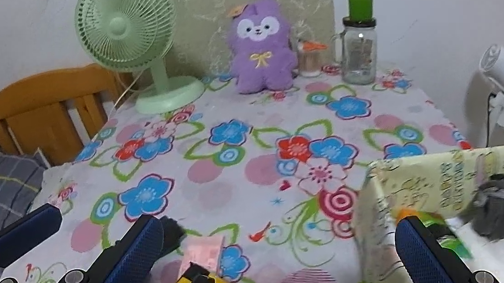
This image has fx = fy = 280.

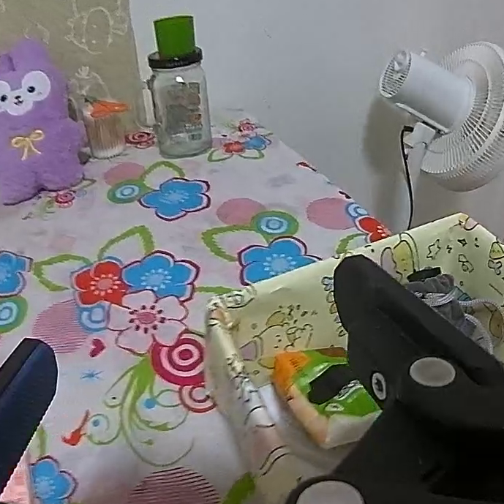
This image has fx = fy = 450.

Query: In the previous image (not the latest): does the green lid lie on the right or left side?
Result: right
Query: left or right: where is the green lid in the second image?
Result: left
